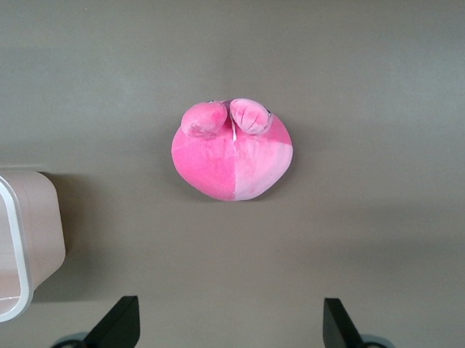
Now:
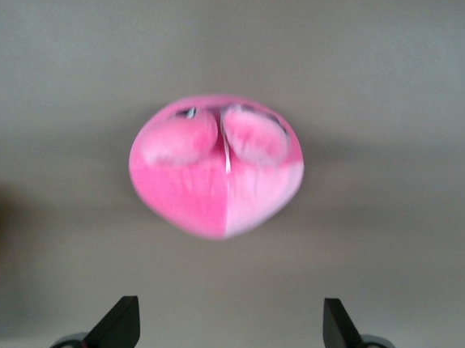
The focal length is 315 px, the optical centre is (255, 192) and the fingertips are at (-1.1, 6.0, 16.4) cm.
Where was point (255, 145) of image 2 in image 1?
[248, 116]
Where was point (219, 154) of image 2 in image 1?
[229, 130]
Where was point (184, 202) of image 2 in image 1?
[207, 166]
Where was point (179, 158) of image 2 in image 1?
[203, 127]
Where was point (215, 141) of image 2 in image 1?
[225, 119]
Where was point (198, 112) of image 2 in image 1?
[215, 101]
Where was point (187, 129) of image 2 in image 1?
[208, 108]
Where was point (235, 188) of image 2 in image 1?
[240, 151]
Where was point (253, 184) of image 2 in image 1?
[252, 150]
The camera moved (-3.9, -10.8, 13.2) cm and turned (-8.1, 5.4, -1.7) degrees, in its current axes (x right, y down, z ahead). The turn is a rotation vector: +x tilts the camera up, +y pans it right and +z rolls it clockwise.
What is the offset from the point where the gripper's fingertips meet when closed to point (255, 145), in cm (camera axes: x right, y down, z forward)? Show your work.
Match in image 1: (248, 116)
Lens distortion: small
Without the rotation = (248, 116) rotated by (8.1, -5.4, 1.7) degrees = (220, 66)
Shift in y = 66 − 145 = -79 px
Pixels from centre = 66 − 192 = -126 px
Depth = (focal length × move down − pixels from centre × move ahead) / shift = (315 × (-10.8) − (-126) × 13.2) / (-79) = (-3402 − (-1663.2)) / (-79) = -1738.8 / (-79) = 22.0 cm
Right of the camera = (x − centre x) × depth / focal length = (255 − 255) × 22.0 / 315 = 0.0 cm
Down from the camera = (y − centre y) × depth / focal length = (145 − 192) × 22.0 / 315 = -3.3 cm
Offset = (right, down, depth) − fingertips = (0.0, -3.3, 22.0) − (-1.1, 6.0, 16.4) = (1.1, -9.3, 5.6) cm
Between the fingers? no
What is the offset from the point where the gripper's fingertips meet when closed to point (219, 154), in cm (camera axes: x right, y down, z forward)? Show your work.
Match in image 1: (229, 130)
Lens distortion: small
Without the rotation = (229, 130) rotated by (8.1, -5.4, 1.7) degrees = (200, 80)
Shift in y = 80 − 154 = -74 px
Pixels from centre = 80 − 192 = -112 px
Depth = (focal length × move down − pixels from centre × move ahead) / shift = (315 × (-10.8) − (-112) × 13.2) / (-74) = (-3402 − (-1478.4)) / (-74) = -1923.6 / (-74) = 26.0 cm
Right of the camera = (x − centre x) × depth / focal length = (219 − 255) × 26.0 / 315 = -3.0 cm
Down from the camera = (y − centre y) × depth / focal length = (154 − 192) × 26.0 / 315 = -3.1 cm
Offset = (right, down, depth) − fingertips = (-3.0, -3.1, 26.0) − (-1.1, 6.0, 16.4) = (-1.9, -9.1, 9.6) cm
Between the fingers? no
